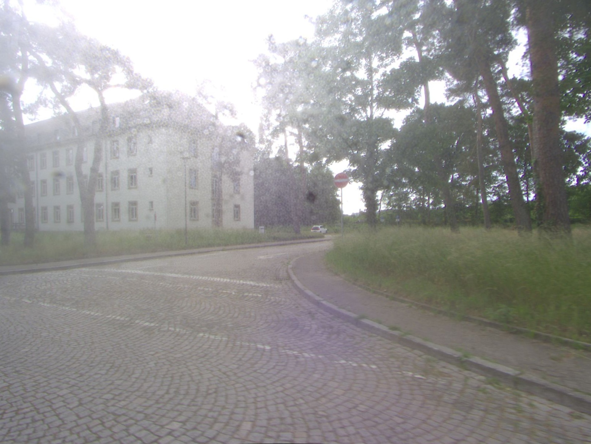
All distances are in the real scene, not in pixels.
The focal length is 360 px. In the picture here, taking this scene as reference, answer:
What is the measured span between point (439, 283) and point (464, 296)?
3.10ft

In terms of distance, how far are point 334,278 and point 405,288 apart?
3.00 meters

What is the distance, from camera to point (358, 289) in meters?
8.48

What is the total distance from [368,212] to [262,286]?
427 inches

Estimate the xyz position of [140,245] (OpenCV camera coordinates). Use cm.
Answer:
(-854, 126, 1957)

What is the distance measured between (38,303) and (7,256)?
10.2 m

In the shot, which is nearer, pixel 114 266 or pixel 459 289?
pixel 459 289

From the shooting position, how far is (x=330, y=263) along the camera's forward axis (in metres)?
12.5

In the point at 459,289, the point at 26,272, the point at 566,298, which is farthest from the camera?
the point at 26,272

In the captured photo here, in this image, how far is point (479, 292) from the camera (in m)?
6.12

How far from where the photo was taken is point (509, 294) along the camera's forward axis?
18.9 feet

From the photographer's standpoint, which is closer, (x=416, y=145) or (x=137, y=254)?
(x=416, y=145)

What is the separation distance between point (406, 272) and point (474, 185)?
4012cm

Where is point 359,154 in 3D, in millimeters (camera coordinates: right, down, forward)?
(3709, -3785, 21416)

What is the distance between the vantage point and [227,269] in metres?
12.6

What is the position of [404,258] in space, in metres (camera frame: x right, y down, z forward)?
(2.49, 0.79, 8.37)

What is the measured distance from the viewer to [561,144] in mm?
9350

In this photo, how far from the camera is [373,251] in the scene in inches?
358

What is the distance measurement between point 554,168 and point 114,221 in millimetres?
42659

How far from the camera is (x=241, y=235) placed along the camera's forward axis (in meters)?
28.8

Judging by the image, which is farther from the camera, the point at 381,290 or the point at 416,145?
the point at 416,145

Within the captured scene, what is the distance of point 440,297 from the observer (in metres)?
6.44

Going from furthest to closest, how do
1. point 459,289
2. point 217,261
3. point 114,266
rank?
point 217,261 > point 114,266 > point 459,289
